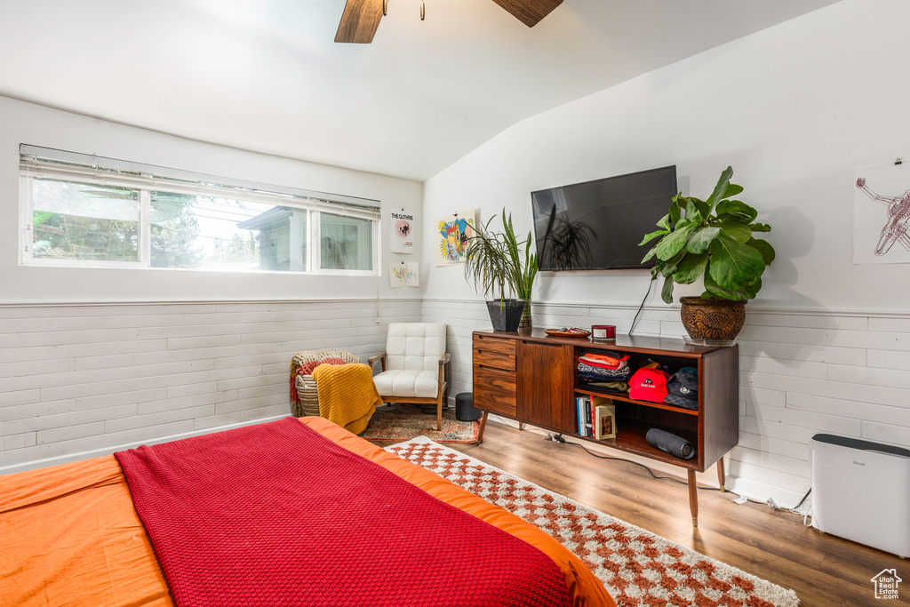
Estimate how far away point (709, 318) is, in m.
2.291
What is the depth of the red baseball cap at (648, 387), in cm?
236.3
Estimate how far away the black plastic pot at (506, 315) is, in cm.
333.2
